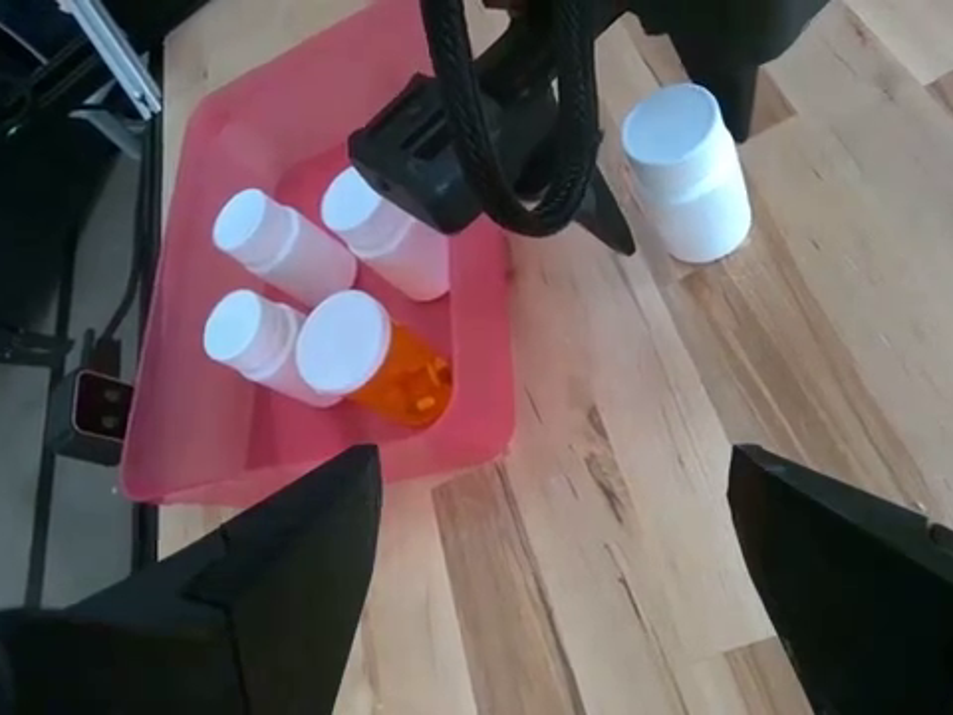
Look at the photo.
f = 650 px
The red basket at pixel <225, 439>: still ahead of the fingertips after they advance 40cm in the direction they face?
No
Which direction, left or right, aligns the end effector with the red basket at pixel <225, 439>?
left
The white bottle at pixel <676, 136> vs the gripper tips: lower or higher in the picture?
Higher
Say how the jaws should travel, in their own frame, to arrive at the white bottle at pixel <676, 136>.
Right by 5.0cm, up by 5.0cm and forward by 14.4cm
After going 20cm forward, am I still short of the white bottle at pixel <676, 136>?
No
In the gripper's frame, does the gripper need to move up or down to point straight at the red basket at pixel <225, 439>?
Down
